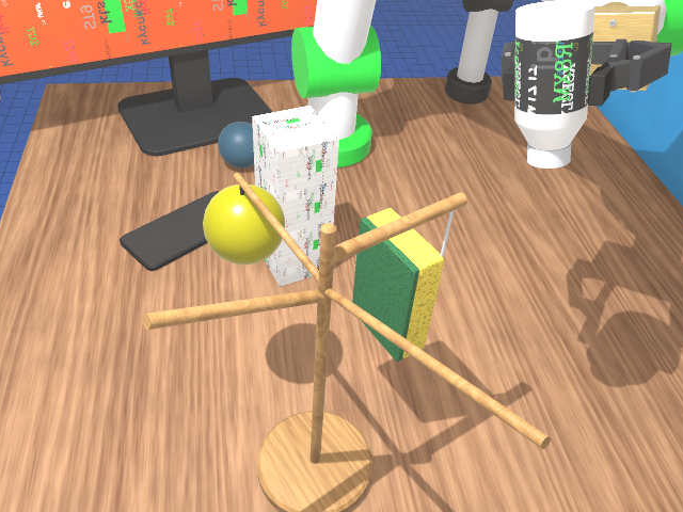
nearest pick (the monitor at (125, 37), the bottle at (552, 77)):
bottle
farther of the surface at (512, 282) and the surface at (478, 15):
surface at (478, 15)
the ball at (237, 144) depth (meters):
0.879
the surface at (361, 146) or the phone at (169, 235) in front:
phone at (169, 235)
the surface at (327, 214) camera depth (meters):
0.714
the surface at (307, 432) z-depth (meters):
0.603
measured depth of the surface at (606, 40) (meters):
0.474
